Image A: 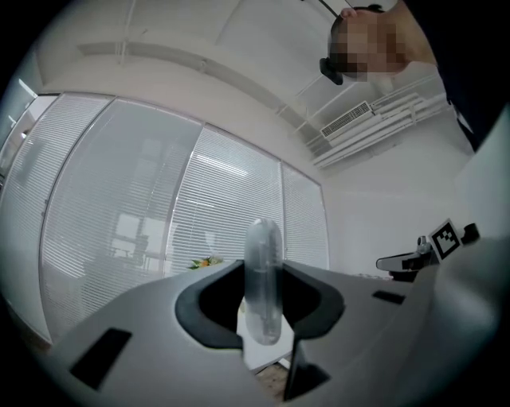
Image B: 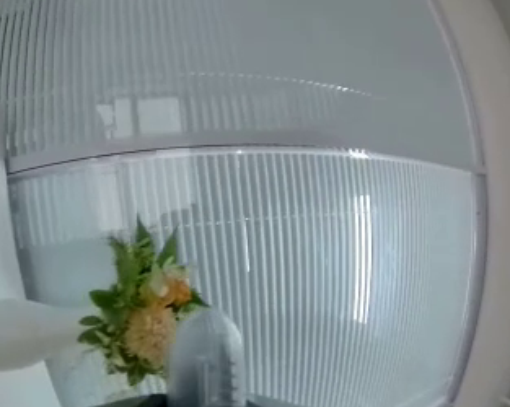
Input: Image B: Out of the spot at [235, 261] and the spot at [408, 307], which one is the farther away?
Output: spot at [408, 307]
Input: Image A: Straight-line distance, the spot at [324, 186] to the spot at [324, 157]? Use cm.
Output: 53.0
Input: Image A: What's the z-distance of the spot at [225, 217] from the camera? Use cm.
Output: 92.0
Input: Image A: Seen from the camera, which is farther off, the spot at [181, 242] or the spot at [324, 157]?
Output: spot at [324, 157]
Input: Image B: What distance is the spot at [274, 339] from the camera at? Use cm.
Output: 54.6
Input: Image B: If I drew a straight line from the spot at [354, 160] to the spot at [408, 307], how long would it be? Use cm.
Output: 55.1
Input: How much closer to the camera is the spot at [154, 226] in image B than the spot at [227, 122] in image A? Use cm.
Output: 73.6
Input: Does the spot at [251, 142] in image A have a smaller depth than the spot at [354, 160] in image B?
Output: No.
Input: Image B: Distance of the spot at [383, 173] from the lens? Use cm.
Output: 73.0
